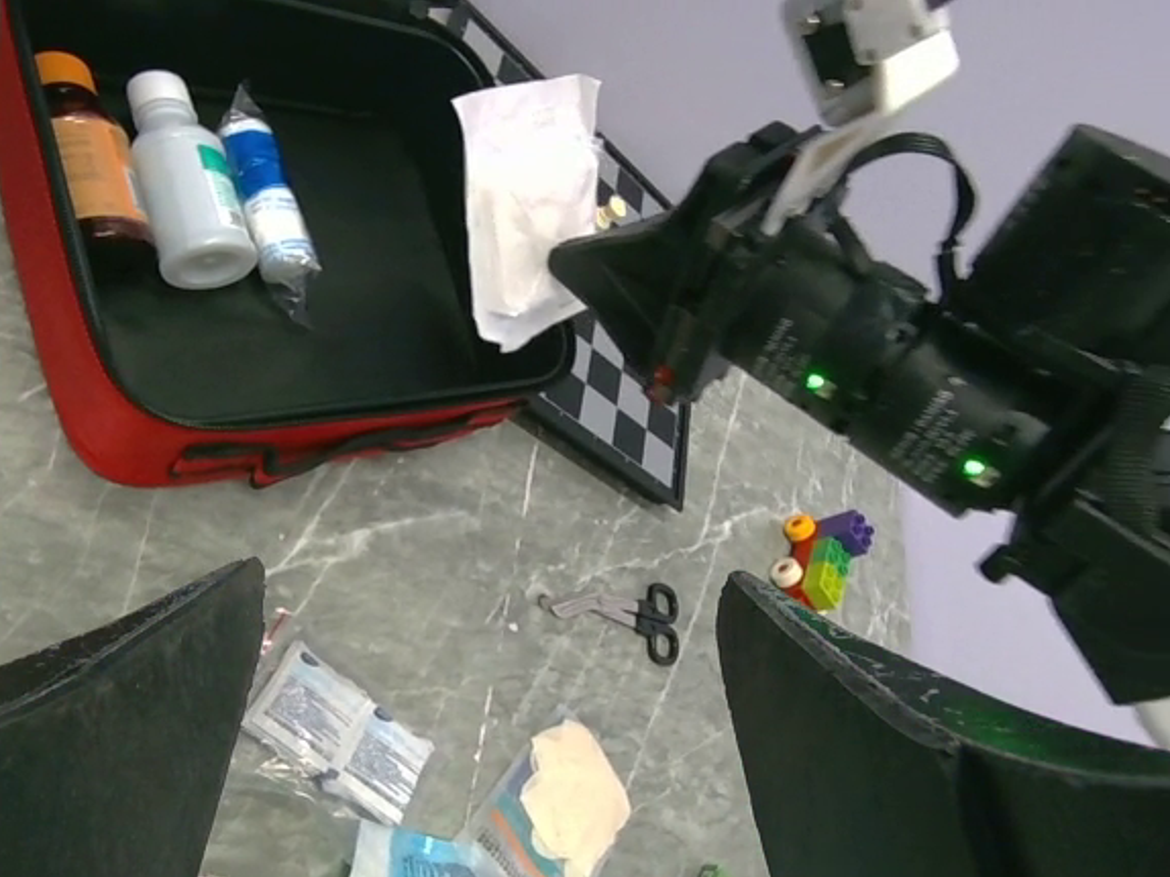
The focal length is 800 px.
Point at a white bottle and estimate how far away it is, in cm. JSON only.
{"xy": [190, 198], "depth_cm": 37.1}
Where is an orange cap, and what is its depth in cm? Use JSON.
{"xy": [60, 66], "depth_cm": 35.8}
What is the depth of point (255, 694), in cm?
38.5
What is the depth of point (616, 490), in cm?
62.2
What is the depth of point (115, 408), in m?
0.308
